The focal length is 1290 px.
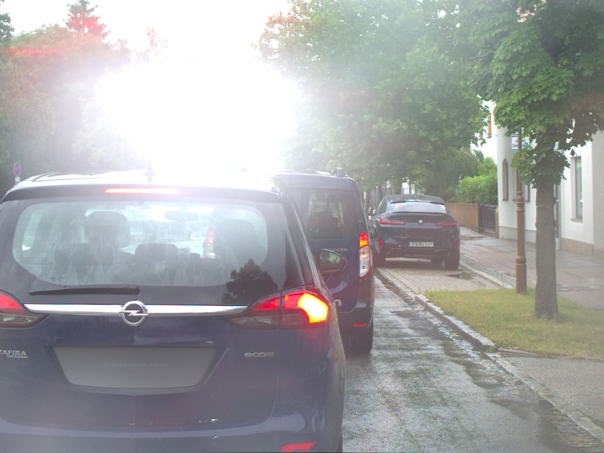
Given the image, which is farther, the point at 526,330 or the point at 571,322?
the point at 571,322

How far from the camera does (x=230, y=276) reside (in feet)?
18.2

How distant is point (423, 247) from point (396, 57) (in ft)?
46.8

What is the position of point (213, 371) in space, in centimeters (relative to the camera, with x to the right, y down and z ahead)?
(-36, 59, 530)

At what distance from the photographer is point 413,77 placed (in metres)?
38.8

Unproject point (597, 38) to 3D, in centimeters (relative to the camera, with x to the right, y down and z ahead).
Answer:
(337, -213, 1475)

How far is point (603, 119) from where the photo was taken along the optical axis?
631 inches

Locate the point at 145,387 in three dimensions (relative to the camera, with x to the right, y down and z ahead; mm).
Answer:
(-642, 653, 5296)

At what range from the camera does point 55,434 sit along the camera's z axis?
5.22m

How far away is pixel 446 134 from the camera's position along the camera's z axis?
39.3 meters

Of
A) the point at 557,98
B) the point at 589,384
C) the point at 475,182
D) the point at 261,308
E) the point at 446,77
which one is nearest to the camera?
the point at 261,308

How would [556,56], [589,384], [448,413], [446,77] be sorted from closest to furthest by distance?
1. [448,413]
2. [589,384]
3. [556,56]
4. [446,77]

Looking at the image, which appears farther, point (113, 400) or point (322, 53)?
point (322, 53)

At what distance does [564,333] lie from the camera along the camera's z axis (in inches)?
538

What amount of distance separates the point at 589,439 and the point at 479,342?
5295 mm

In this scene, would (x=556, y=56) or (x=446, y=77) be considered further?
(x=446, y=77)

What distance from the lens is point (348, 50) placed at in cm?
4049

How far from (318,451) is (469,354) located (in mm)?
8037

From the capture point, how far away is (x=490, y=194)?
5797 cm

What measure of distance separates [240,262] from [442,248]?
22.7 m

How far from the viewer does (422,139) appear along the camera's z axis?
132ft

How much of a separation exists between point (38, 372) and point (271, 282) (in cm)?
102

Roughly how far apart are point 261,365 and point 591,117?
1094cm
